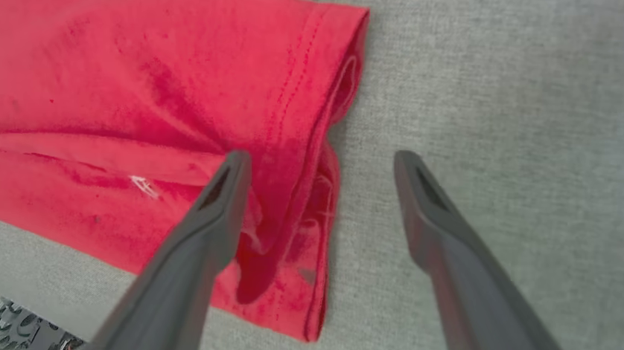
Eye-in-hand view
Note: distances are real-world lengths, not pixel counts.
**Estimate the distance that separates point (143, 143) and point (68, 201). Tell me briefly.**
Point (143, 143) and point (68, 201) sit about 7.2 cm from each other.

**Estimate the distance that separates point (165, 125) and point (305, 30). Tell me briefly.**
Point (165, 125) and point (305, 30) sit about 7.6 cm from each other.

**Estimate the distance that separates point (276, 308) and point (405, 154). Tell me briefly.**
Point (276, 308) and point (405, 154) sit about 9.5 cm from each other.

